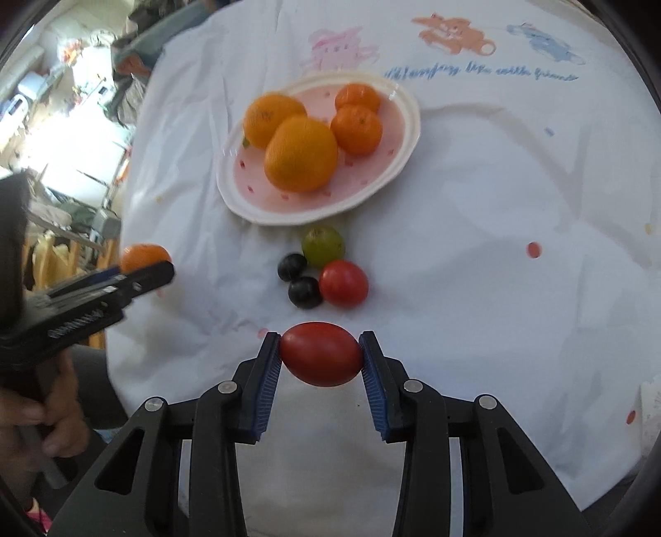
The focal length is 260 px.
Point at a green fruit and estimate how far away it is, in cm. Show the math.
Pixel: (322, 243)
Edge pixels: (304, 255), (341, 236)
Size in the image = √((341 − 304)² + (255 − 236)²) = 42 px
Physical size ≈ 2.9 cm
Depth = focal length × physical size ÷ size in the image = 260 × 2.9 ÷ 42 = 18.0 cm
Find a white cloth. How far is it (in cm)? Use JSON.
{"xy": [471, 323], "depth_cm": 13.1}
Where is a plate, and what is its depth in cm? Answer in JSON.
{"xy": [248, 194], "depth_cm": 22.2}
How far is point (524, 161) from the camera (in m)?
0.139
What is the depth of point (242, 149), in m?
0.244
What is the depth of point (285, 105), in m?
0.195
